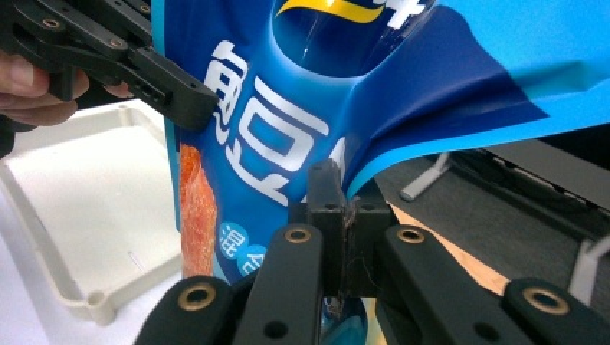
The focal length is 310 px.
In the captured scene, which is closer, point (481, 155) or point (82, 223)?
point (82, 223)

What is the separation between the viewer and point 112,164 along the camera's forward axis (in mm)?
457

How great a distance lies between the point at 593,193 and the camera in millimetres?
1359

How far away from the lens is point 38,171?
16.52 inches

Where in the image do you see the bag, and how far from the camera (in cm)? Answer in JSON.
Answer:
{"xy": [288, 137], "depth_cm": 10.5}

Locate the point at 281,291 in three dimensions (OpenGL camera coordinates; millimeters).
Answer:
(-4, -21, -54)

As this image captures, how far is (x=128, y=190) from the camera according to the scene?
1.393ft

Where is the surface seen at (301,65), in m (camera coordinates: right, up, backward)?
(-0.001, 0.036, -0.103)

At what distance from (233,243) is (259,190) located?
0.095ft

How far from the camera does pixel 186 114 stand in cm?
12.9

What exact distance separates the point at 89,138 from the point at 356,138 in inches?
20.99

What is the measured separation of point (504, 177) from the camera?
1840mm

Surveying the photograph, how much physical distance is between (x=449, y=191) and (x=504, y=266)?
46.3 cm

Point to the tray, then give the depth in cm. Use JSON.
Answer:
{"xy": [64, 209], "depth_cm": 38.3}

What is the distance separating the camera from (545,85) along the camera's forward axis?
0.06 m

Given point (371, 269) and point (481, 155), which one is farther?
point (481, 155)

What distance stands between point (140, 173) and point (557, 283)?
1577mm

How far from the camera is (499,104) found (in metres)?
0.07

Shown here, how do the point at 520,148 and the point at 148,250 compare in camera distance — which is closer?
the point at 148,250
